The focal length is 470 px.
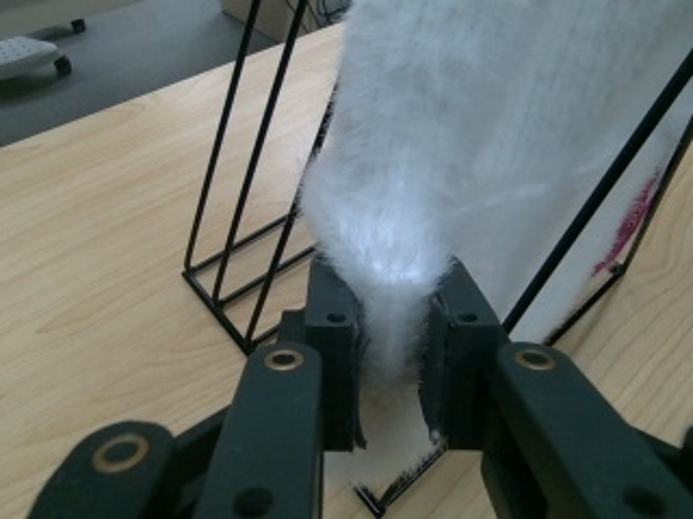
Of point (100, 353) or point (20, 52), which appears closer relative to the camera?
point (100, 353)

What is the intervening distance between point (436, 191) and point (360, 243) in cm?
1.8

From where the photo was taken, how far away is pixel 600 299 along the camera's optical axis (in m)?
0.257

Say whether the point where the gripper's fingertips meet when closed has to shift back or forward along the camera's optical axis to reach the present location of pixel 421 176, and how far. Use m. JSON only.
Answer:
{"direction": "back", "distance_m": 0.023}

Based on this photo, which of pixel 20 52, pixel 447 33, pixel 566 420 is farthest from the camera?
pixel 20 52

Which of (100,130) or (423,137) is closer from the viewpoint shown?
(423,137)

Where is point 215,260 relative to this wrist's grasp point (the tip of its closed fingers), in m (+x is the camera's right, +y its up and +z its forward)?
(-0.082, 0.007, 0.156)

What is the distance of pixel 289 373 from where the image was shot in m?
0.067

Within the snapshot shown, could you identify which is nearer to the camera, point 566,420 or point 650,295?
point 566,420

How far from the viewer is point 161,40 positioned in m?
1.735

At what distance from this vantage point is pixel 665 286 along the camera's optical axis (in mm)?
263

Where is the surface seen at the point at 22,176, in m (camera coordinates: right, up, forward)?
(-0.225, 0.058, 0.318)

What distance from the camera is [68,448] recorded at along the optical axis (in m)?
0.199

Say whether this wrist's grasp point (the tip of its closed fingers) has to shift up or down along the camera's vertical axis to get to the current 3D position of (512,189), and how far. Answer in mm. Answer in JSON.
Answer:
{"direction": "up", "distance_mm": 24}

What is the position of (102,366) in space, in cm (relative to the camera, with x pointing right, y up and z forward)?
(-11.8, -5.2, 22.4)

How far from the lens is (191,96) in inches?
15.30

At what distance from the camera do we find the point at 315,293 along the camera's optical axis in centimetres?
8.7

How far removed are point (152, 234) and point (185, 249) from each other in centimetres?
2.6

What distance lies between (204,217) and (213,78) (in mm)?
178

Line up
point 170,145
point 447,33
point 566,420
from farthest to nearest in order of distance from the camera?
point 170,145 → point 447,33 → point 566,420

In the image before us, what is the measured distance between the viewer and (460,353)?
0.253 ft

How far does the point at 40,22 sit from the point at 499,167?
53.40 inches

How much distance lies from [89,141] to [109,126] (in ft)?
0.071

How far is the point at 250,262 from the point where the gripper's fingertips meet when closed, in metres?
0.168

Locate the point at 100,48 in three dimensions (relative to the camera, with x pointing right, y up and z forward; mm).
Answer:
(-898, 771, 1682)

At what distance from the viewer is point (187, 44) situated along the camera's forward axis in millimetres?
1714

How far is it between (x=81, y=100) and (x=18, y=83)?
0.272 m
